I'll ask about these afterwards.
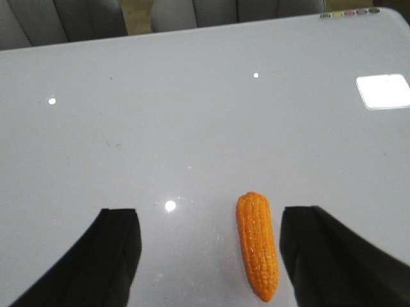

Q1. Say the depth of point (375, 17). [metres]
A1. 0.743 meters

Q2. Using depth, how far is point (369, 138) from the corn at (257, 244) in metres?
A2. 0.276 meters

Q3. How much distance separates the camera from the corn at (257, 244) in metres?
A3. 0.384 meters

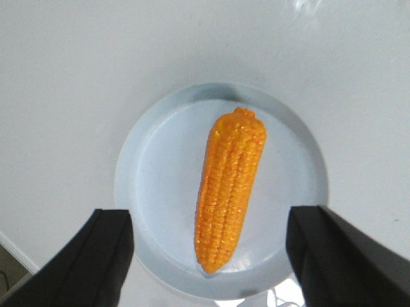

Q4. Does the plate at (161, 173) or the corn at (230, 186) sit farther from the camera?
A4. the plate

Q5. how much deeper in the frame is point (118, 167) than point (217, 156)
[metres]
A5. 0.044 meters

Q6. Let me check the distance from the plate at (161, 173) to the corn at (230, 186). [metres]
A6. 0.082 meters

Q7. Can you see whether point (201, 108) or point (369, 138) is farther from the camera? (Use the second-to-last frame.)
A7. point (201, 108)

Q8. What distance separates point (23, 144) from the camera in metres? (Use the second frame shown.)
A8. 0.325 meters

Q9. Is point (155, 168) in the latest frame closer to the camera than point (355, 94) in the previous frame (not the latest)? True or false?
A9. true

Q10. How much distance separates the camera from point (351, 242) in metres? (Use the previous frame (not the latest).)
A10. 0.088 meters

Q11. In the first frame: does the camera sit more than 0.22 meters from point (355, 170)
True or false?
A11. true

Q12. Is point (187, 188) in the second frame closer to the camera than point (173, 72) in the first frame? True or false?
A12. true

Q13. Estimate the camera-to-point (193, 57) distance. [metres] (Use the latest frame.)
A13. 0.293 meters

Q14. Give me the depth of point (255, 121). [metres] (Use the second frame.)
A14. 0.243 meters

